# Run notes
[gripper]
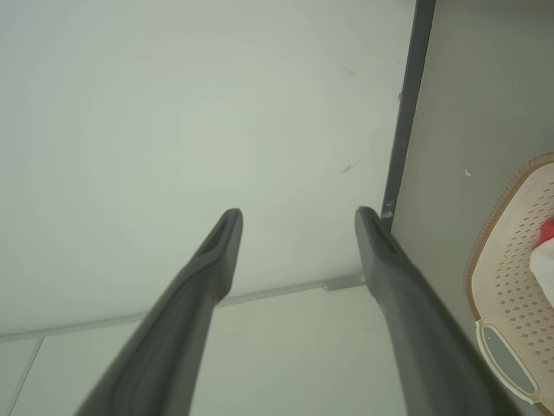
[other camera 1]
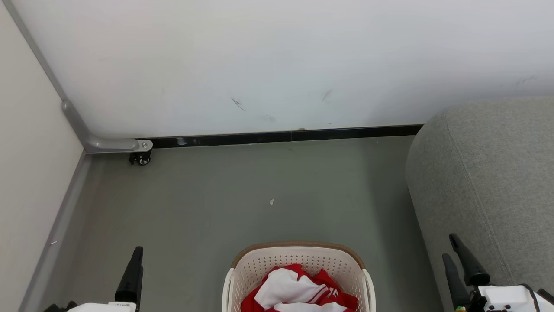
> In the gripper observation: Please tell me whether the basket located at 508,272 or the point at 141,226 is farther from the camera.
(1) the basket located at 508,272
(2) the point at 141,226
(2)
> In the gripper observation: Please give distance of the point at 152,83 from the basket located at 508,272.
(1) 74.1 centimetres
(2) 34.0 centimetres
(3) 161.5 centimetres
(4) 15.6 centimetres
(1)
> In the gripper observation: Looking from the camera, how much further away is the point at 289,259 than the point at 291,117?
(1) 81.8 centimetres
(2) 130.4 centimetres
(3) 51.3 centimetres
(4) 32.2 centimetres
(4)
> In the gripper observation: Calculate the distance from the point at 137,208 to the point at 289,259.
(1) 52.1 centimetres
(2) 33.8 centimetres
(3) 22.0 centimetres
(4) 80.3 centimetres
(1)
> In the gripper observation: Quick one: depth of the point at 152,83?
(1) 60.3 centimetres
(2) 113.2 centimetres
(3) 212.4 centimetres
(1)
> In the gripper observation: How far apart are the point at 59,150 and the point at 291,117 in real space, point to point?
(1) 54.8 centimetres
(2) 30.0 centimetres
(1)
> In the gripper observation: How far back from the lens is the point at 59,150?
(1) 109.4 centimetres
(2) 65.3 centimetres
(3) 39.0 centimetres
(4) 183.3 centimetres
(2)
